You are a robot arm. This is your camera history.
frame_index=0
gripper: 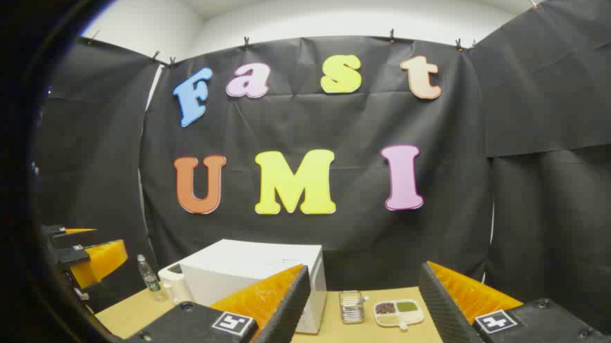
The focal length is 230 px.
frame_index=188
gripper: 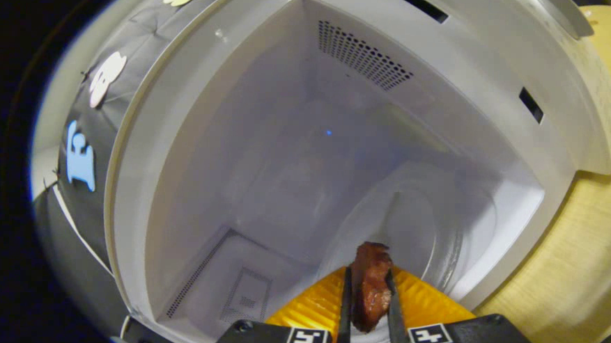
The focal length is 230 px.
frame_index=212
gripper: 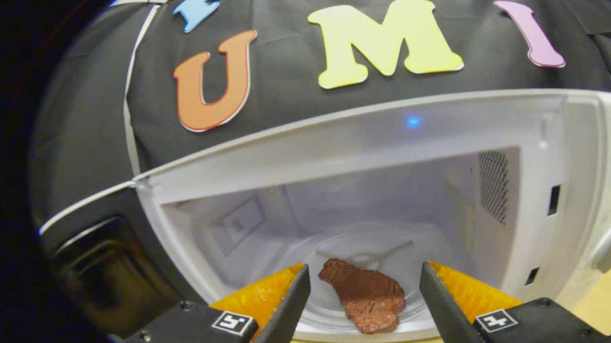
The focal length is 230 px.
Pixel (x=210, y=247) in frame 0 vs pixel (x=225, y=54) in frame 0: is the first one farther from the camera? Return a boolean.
False
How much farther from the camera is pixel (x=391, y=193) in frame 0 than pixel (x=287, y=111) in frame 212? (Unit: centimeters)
36.5 cm.
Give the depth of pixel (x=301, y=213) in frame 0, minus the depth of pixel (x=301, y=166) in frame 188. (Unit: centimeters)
61.0 cm.
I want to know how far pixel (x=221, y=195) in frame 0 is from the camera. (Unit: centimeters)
~100.9 cm.
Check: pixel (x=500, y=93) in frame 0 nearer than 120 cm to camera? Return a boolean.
True
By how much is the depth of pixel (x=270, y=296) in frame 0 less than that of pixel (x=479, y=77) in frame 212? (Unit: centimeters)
29.3 cm.
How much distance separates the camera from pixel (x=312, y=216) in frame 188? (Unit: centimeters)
~37.9 cm.
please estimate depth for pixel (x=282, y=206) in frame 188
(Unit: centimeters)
~38.3 cm.
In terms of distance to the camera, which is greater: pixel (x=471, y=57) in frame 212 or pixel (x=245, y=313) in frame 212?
Pixel (x=471, y=57) in frame 212.
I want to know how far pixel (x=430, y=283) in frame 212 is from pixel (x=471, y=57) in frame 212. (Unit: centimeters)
~62.7 cm.
